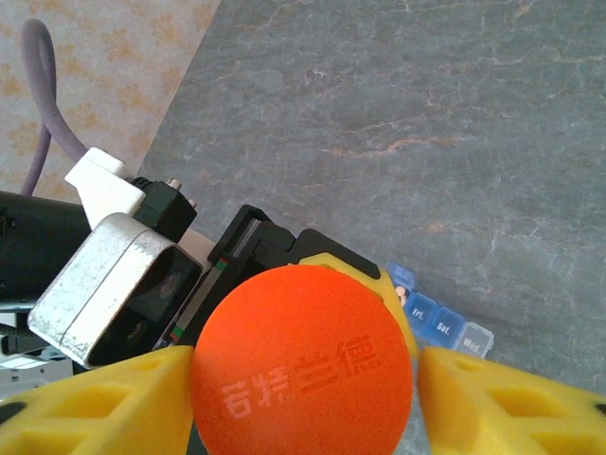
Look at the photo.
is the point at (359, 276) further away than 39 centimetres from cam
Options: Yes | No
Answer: No
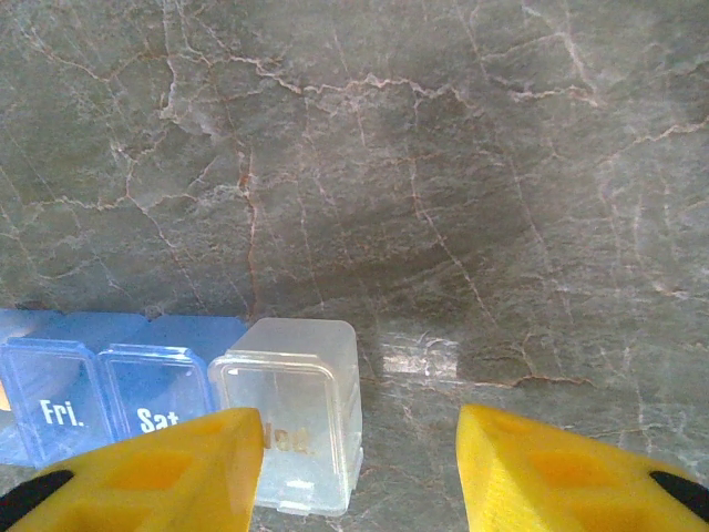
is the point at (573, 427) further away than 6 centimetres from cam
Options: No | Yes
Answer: Yes
